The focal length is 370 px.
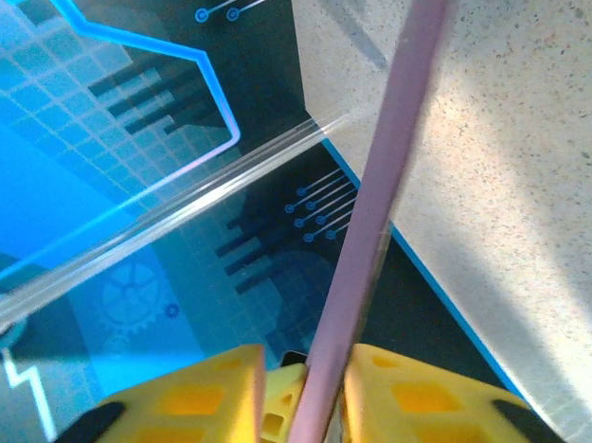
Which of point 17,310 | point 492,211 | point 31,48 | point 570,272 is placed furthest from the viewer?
point 17,310

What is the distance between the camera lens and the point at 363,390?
0.235 feet

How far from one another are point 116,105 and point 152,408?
537 millimetres

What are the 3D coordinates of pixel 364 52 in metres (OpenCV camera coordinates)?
(0.076, -0.189, 0.413)

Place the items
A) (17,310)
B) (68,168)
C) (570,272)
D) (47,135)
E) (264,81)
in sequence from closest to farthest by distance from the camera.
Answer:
(570,272)
(47,135)
(68,168)
(264,81)
(17,310)

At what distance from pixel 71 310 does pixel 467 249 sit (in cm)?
71.9

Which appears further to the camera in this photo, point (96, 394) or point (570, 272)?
point (96, 394)

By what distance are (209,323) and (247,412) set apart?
0.648m

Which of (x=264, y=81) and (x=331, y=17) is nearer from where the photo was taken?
(x=331, y=17)

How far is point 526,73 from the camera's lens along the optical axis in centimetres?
24.0

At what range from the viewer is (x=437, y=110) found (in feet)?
1.145

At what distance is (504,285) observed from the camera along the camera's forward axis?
0.410m

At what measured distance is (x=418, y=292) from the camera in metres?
0.669

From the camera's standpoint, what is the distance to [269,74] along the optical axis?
613 millimetres

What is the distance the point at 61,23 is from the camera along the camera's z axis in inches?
15.56

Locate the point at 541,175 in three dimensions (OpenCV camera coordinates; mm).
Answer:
(184, -34, 274)

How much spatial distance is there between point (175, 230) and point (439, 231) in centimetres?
51.5

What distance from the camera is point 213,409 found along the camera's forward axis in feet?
0.211

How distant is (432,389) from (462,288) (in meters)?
0.495

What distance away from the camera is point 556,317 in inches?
13.87

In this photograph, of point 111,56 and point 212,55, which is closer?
point 111,56

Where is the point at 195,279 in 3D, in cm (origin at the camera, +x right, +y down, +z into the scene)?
(-19.5, 11.3, 72.0)

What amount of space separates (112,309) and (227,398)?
2.456 ft
